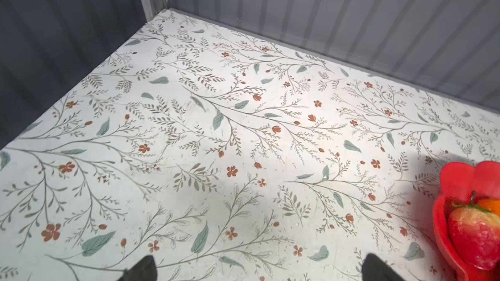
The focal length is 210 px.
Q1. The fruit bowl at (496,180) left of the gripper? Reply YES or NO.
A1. NO

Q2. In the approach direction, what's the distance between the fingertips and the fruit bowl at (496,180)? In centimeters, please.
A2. Roughly 19.2 cm ahead of the tips.

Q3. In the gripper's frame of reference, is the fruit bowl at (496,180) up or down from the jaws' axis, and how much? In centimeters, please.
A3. It's 9.3 cm down in the gripper's frame.

